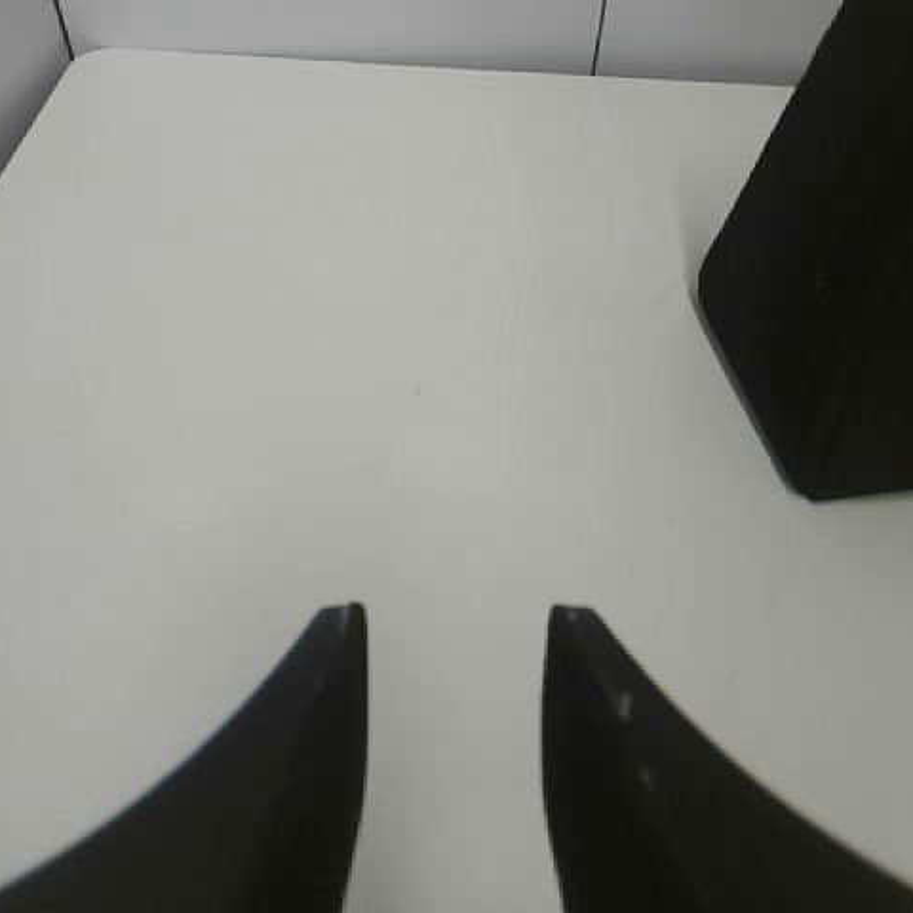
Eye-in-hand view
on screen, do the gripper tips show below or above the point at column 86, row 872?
In the image, the gripper tips are above the point at column 86, row 872.
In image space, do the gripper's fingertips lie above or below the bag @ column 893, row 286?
In the camera image, the gripper's fingertips are below the bag @ column 893, row 286.
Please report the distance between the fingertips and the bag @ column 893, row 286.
The bag @ column 893, row 286 is 32.0 cm away.
